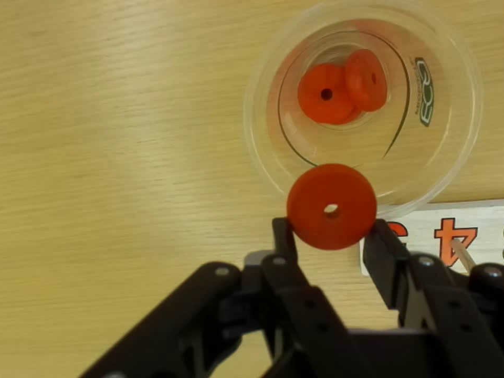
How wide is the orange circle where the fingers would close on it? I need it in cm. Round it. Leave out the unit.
4
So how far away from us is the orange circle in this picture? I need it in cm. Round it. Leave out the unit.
16
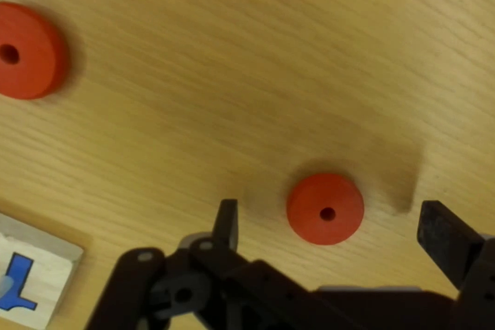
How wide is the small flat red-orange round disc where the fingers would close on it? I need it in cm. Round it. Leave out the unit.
4
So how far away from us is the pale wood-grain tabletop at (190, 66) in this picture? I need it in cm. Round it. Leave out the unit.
14
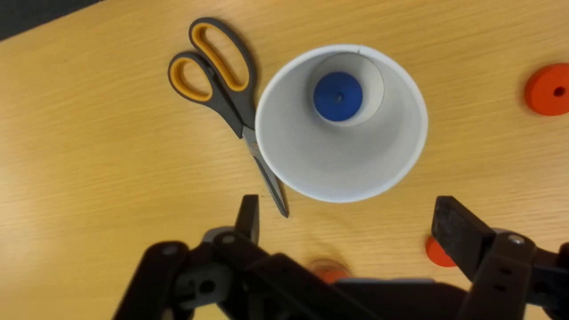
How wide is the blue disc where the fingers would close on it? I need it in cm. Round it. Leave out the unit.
4
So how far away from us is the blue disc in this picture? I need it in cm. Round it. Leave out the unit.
27
